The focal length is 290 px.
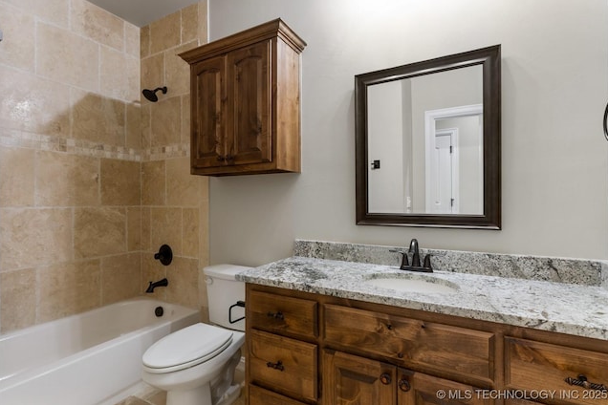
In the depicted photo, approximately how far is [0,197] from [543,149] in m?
2.92

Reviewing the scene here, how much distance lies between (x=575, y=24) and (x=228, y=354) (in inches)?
87.1

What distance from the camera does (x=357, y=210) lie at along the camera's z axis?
1.63 metres

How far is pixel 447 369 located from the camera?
94 cm

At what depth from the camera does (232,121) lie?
1705 mm

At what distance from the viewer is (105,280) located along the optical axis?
7.63 feet

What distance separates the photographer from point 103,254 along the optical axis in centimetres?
231

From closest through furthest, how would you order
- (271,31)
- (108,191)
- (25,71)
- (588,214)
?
1. (588,214)
2. (271,31)
3. (25,71)
4. (108,191)

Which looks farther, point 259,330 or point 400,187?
point 400,187

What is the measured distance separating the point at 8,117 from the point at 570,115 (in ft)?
9.82

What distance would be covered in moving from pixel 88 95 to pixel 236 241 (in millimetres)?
1582

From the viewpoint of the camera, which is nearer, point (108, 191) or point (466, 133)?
point (466, 133)

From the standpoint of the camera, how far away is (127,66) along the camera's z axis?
98.0 inches

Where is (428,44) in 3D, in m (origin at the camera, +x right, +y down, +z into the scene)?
(0.62, -0.79, 1.47)

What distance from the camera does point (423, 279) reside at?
134cm

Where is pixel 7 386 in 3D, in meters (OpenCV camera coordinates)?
(-1.36, 0.84, 1.35)

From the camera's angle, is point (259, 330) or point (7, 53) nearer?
point (259, 330)

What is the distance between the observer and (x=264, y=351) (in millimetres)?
1286

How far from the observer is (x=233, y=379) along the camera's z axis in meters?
1.97

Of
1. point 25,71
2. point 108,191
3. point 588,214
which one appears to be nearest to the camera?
point 588,214

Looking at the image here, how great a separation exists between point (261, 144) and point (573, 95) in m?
1.40

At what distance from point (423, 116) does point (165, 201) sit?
2028 mm

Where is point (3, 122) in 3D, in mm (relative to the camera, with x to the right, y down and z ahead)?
(-1842, -489, 1804)
